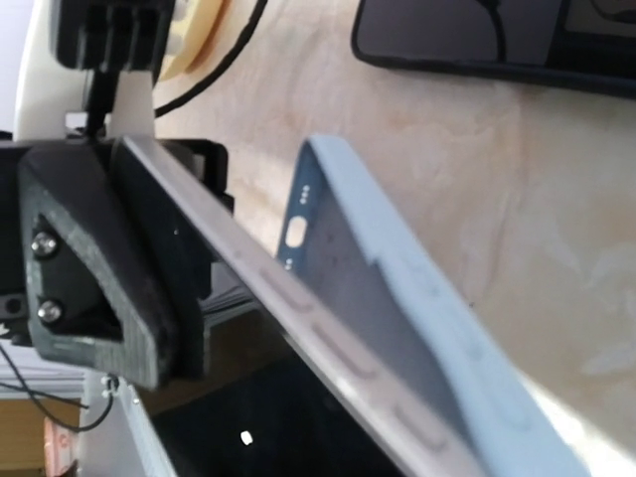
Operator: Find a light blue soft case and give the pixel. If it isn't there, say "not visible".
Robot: <397, 249>
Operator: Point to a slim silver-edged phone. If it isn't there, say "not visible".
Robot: <318, 329>
